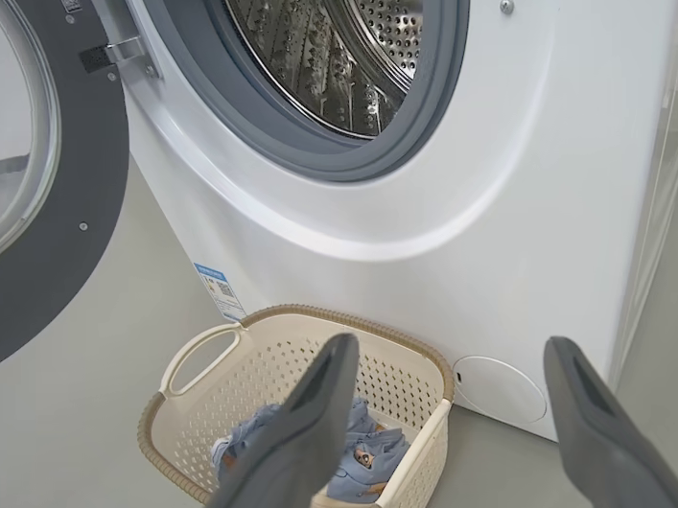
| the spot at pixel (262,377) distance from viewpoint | 583 millimetres |
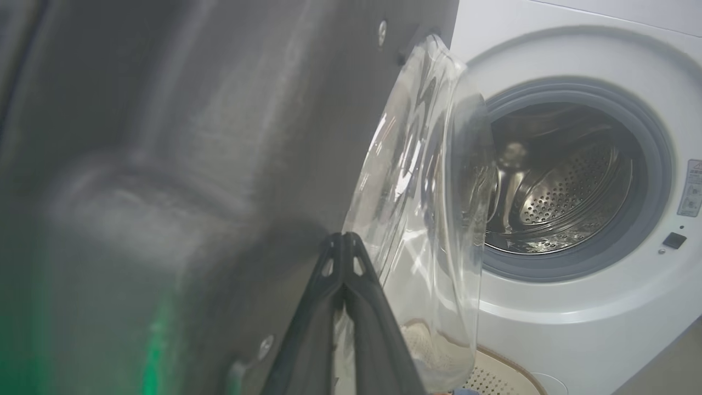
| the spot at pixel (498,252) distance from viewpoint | 494 millimetres |
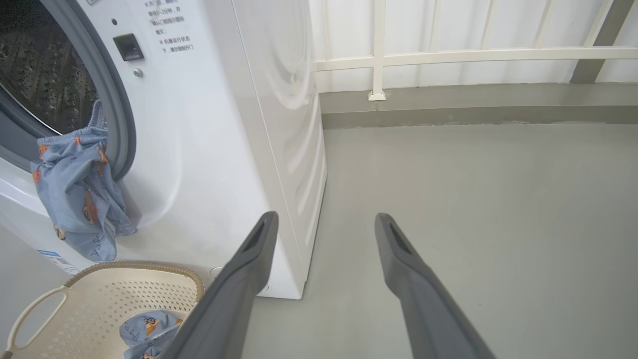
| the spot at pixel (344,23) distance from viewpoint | 881 millimetres |
